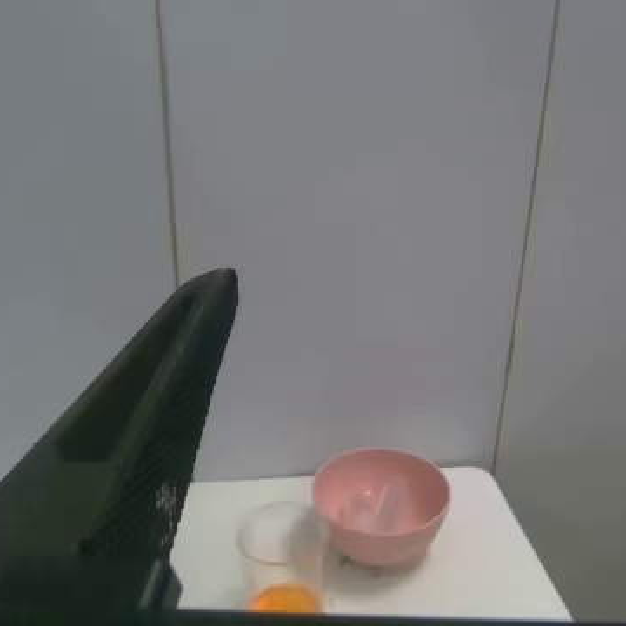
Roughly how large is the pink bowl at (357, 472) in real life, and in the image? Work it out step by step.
Physical size ≈ 14.0 cm
Edge pixels: (317, 507), (447, 507)
Size in pixels = 447 - 317 = 130 px
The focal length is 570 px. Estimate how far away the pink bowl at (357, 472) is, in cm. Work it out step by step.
Depth = focal length * physical size / size in pixels = 570 * 14.0 / 130 = 61.4 cm
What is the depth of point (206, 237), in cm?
60.4
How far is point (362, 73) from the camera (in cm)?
57.8
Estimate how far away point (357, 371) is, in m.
0.70
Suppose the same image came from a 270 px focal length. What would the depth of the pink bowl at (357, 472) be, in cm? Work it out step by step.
Depth = focal length * physical size / size in pixels = 270 * 14.0 / 130 = 29.1 cm
